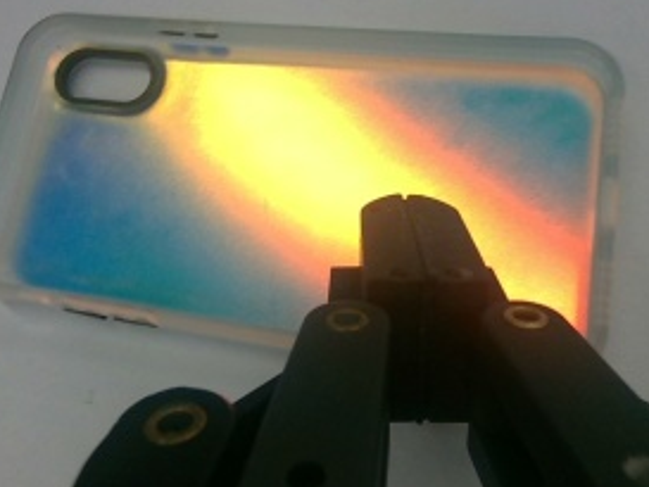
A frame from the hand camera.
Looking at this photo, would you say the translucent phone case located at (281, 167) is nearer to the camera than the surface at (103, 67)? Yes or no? yes
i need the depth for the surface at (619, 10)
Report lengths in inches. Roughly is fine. 5 in
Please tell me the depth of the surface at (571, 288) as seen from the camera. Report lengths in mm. 103 mm
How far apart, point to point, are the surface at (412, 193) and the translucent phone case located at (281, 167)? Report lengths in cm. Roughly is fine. 3 cm
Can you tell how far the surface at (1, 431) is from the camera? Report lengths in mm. 127 mm
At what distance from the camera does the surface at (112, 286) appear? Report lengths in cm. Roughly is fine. 13 cm
